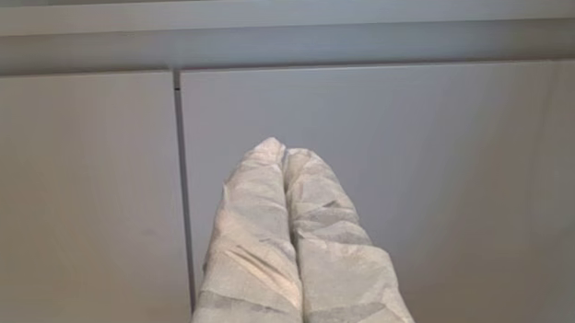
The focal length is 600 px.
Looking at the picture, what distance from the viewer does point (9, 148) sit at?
0.398 metres

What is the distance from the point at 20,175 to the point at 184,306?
0.583 ft

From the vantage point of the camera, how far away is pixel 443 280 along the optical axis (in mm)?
511

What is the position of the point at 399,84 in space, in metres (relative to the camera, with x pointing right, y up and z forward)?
(0.072, 0.050, 0.402)

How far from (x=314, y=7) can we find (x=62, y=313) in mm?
329

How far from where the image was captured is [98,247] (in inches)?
17.84

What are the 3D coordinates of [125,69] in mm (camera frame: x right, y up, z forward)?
(-105, 60, 383)

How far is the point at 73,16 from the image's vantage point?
35.1 centimetres

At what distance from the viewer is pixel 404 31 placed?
387 millimetres

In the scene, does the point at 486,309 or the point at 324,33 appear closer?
the point at 324,33

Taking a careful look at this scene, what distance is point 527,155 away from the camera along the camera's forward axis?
1.464 ft

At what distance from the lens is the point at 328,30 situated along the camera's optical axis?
380 millimetres

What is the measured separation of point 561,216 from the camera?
484 millimetres

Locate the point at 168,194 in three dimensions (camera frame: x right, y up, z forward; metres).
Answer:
(-0.087, -0.024, 0.431)

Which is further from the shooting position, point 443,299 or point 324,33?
point 443,299

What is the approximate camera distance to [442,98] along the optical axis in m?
0.412

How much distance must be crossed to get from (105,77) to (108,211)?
0.358 ft

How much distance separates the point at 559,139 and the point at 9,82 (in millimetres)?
378

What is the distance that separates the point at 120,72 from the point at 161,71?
1.06 inches

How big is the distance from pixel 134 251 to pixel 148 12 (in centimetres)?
19.4
